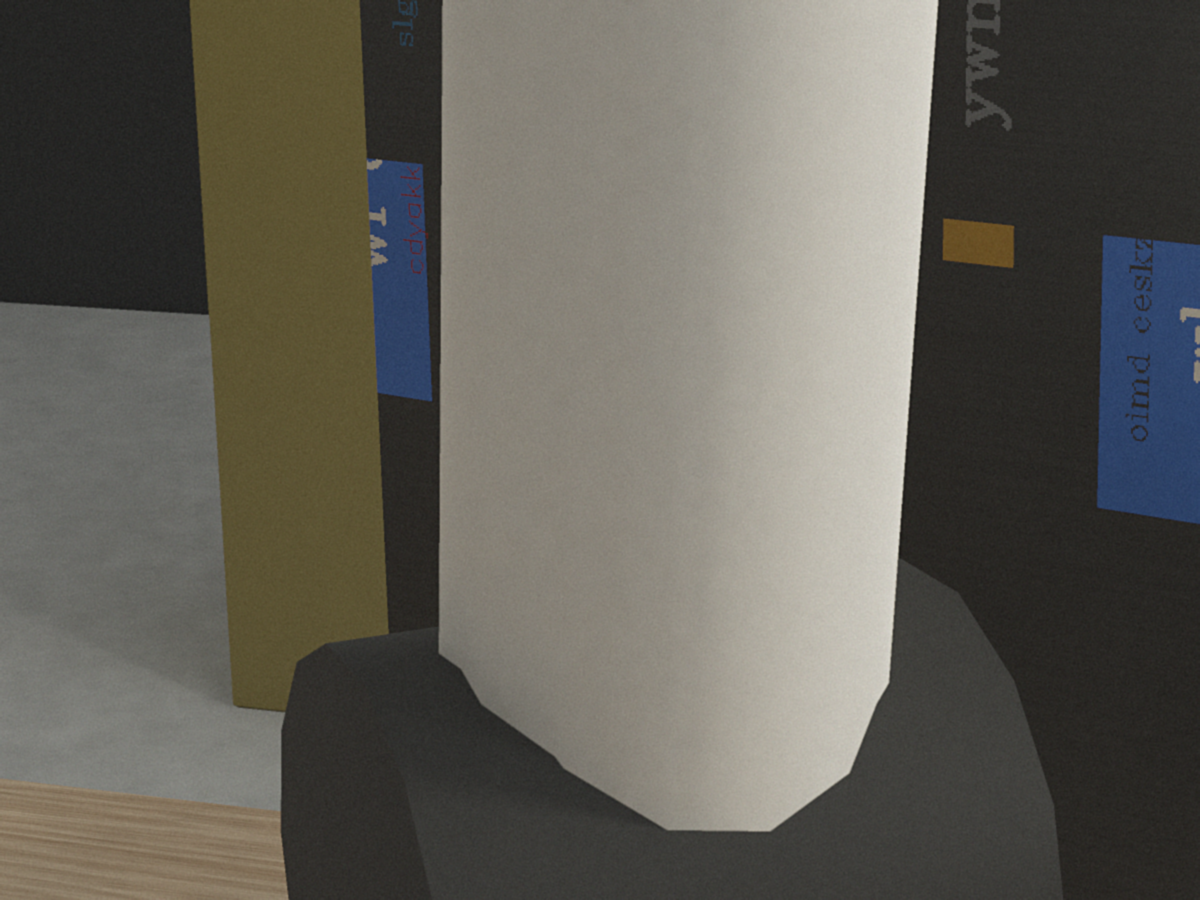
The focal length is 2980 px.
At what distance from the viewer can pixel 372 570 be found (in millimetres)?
2882

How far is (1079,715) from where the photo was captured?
0.54 m

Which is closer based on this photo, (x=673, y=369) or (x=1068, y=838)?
(x=673, y=369)

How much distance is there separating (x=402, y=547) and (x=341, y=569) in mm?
2278

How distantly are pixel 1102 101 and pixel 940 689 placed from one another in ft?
0.46

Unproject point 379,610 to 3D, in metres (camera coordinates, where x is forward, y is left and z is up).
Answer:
(2.891, 0.214, -0.156)

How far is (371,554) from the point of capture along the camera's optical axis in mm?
2878

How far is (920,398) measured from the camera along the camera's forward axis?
54.6 cm

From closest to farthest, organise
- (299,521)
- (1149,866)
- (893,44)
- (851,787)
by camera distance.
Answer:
(893,44)
(851,787)
(1149,866)
(299,521)

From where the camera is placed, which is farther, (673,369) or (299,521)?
(299,521)

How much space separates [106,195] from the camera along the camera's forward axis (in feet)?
15.32

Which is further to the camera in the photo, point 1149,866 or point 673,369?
point 1149,866

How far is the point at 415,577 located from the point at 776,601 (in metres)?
0.25

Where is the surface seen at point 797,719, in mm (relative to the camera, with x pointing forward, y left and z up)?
(395, -26, -36)

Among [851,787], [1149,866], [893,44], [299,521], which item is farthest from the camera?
[299,521]

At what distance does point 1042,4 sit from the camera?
0.51 m

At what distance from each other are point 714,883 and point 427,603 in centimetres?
24.0

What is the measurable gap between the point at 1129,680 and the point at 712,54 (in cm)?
21.7

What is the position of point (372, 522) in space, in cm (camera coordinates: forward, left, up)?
(286.8, 21.9, -7.0)

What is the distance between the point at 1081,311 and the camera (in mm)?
523

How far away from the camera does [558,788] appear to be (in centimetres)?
39.3

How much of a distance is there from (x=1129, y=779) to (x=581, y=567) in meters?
0.19

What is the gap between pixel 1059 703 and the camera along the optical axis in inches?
21.42
